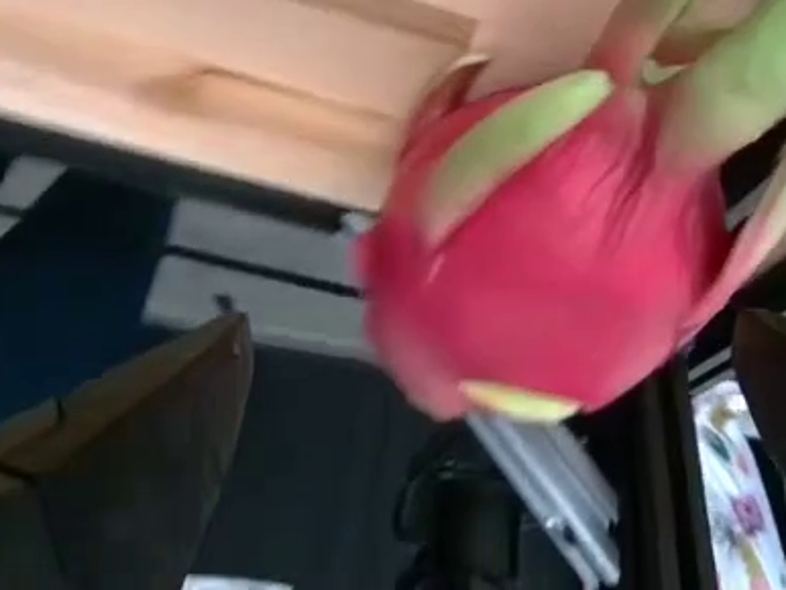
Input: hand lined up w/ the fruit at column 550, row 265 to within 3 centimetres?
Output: Yes.
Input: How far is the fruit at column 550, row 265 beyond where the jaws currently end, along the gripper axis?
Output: About 47 millimetres.
